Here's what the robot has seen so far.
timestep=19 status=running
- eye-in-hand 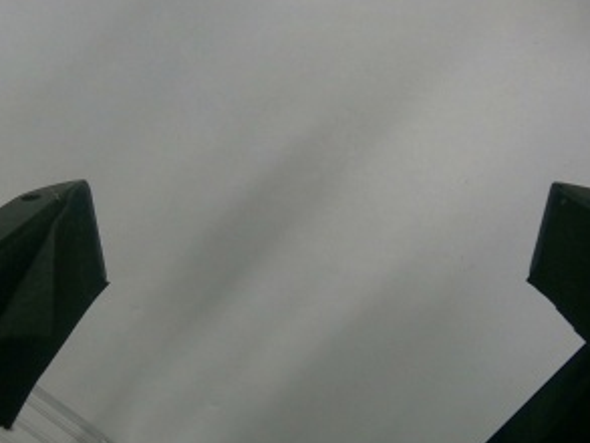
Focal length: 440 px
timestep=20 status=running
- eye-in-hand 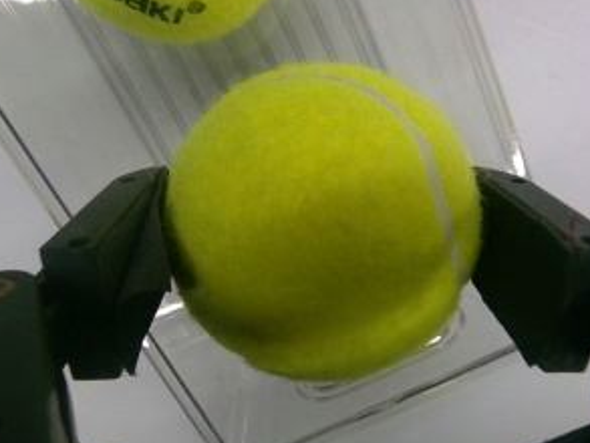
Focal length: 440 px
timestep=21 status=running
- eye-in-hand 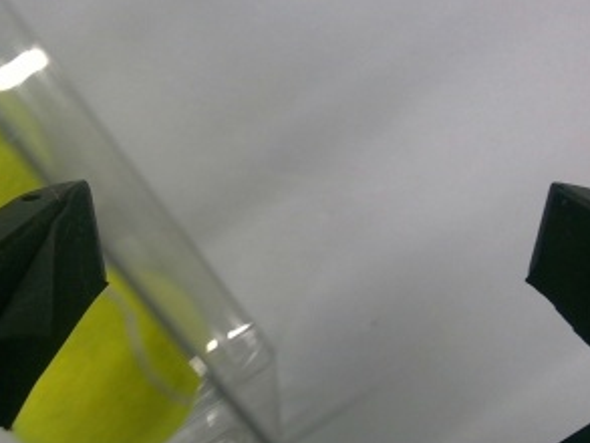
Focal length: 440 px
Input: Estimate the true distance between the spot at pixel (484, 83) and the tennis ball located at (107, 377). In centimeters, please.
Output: 18.2 cm
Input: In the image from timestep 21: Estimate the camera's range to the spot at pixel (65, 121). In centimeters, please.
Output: 17.2 cm
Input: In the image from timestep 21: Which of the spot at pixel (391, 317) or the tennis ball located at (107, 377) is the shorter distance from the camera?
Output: the tennis ball located at (107, 377)
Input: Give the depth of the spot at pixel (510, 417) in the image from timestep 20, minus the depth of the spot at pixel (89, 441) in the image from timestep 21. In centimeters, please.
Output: 7.0 cm
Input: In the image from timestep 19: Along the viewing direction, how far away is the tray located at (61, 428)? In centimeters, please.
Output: 18.9 cm
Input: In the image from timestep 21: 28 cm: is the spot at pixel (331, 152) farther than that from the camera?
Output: no
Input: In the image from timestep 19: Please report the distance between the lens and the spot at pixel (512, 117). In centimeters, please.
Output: 18.9 cm
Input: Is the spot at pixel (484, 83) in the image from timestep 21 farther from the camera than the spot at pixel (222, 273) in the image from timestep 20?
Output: yes
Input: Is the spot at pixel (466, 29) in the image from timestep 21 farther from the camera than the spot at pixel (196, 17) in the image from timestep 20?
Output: yes
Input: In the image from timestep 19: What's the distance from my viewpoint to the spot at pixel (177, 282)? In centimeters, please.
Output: 18.6 cm
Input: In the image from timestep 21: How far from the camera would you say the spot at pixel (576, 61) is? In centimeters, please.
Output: 18.4 cm
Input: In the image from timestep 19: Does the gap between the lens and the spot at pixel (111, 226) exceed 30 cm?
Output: no
